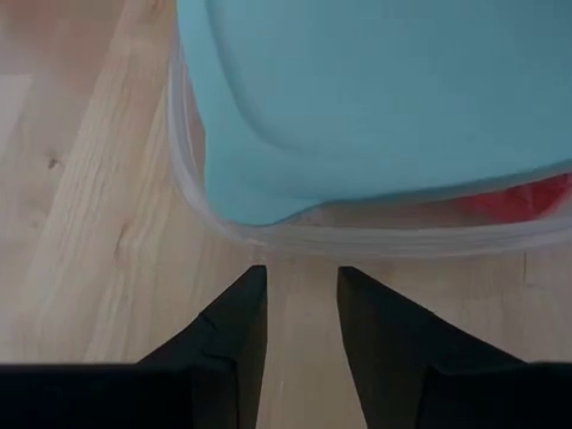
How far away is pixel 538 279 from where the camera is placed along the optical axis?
0.521 ft

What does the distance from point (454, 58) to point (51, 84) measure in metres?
0.223

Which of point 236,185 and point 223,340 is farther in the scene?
point 236,185

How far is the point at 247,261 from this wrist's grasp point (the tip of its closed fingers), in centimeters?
6.8

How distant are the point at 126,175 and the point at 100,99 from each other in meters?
0.055

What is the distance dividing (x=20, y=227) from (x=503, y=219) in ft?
0.759

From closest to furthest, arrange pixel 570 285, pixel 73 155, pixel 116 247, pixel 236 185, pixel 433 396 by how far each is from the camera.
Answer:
pixel 433 396 → pixel 236 185 → pixel 570 285 → pixel 116 247 → pixel 73 155

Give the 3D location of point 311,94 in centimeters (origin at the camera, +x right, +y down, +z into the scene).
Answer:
(0.7, -3.3, 10.8)

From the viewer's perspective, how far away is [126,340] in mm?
167

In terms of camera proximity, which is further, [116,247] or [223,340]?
[116,247]

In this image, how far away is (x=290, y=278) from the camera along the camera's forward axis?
0.169m

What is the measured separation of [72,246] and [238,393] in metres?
0.159

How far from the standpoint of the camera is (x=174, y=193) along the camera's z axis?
0.190 m

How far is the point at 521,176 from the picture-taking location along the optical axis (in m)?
0.092

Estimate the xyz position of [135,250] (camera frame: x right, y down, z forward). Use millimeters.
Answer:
(-72, 17, 182)

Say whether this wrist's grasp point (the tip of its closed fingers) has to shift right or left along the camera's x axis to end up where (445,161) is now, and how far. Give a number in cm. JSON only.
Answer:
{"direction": "right", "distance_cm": 3.3}

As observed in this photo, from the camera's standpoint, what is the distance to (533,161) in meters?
0.090

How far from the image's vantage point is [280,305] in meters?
0.166

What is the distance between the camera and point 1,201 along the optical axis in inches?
7.84

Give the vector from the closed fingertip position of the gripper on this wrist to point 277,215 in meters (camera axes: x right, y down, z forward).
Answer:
(-0.007, -0.020, -0.013)

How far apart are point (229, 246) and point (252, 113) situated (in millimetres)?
84

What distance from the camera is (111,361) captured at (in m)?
0.170

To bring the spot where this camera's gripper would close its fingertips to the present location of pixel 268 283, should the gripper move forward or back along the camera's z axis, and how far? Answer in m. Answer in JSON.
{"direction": "forward", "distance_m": 0.060}

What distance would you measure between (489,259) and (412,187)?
92 millimetres

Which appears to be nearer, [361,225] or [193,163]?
[361,225]

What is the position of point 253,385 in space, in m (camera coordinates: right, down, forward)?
(-0.007, 0.035, 0.077)

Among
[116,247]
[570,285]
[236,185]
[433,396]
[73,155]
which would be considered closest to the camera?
[433,396]
